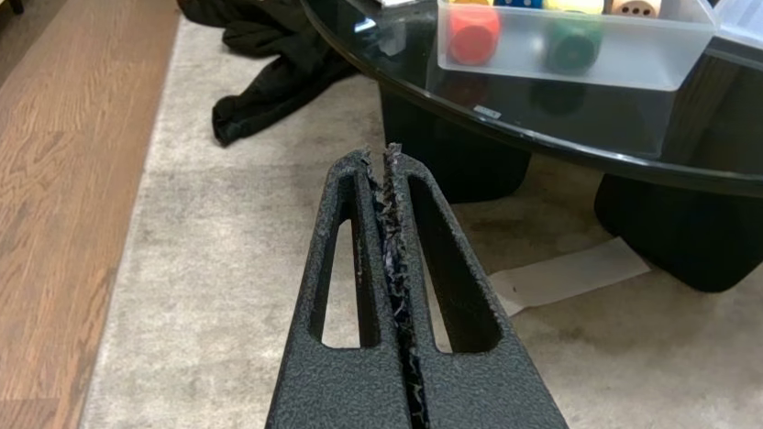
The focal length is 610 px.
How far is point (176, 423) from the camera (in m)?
0.764
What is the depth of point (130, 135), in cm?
122.4
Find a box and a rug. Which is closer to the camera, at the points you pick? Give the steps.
Box: pixel (637, 49), depth ~ 56.6 cm
Rug: pixel (711, 412), depth ~ 77.8 cm
Compare the depths: 56.6 < 77.8
Closer: box
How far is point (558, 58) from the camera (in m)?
0.588
